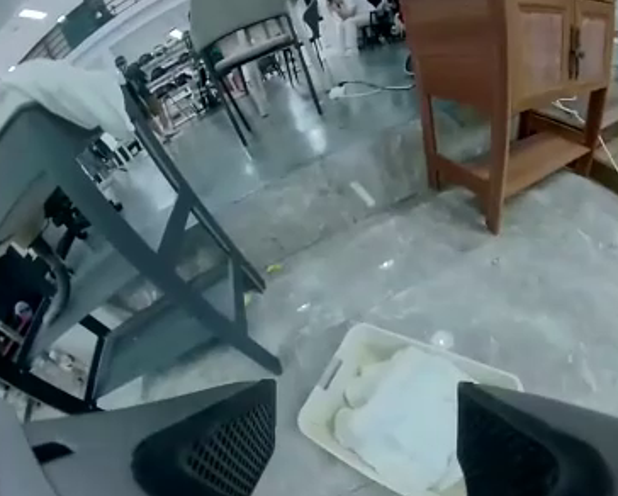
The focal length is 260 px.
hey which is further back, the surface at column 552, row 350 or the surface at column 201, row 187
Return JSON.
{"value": "surface at column 201, row 187"}
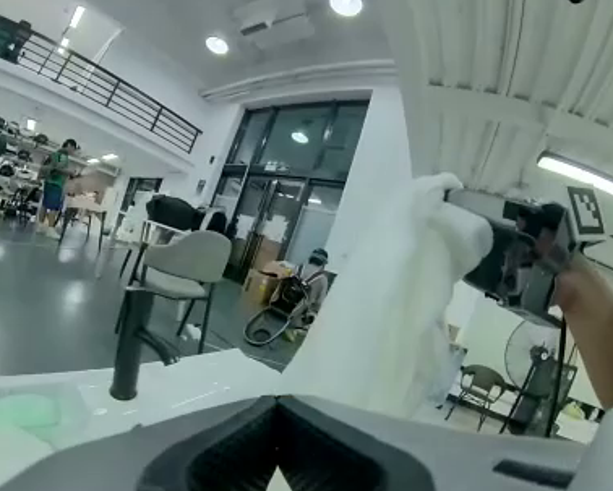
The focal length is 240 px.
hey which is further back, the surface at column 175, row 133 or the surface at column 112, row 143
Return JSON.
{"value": "surface at column 175, row 133"}
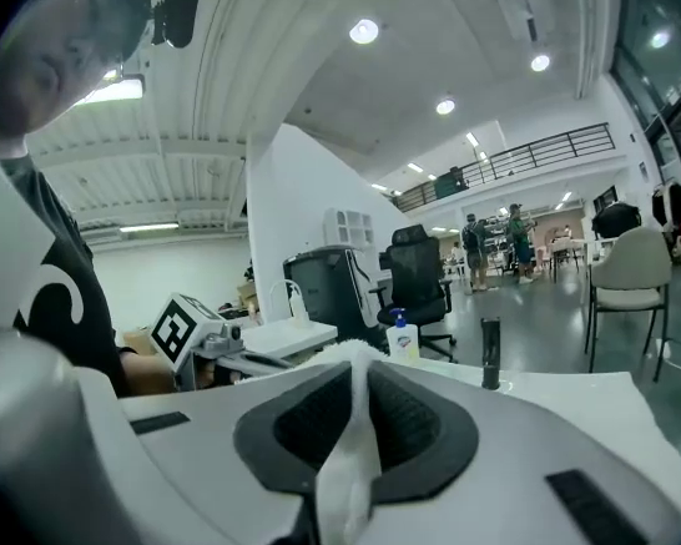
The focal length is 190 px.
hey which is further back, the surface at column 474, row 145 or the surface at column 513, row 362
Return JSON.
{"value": "surface at column 474, row 145"}
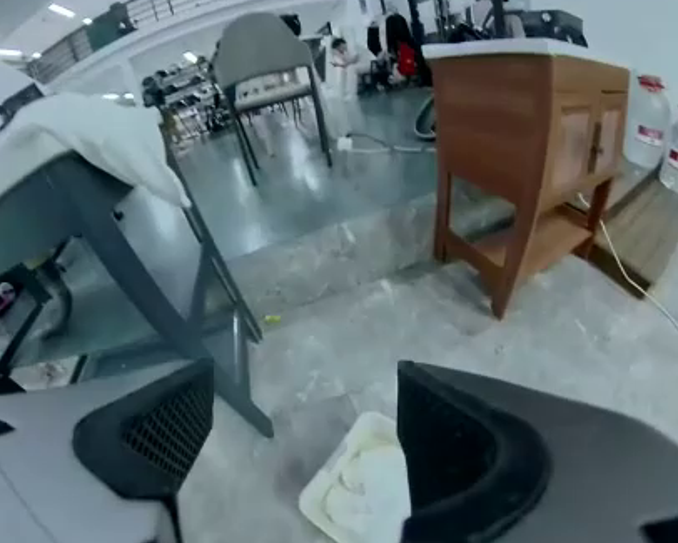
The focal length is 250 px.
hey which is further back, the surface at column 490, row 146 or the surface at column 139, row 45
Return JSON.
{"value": "surface at column 139, row 45"}
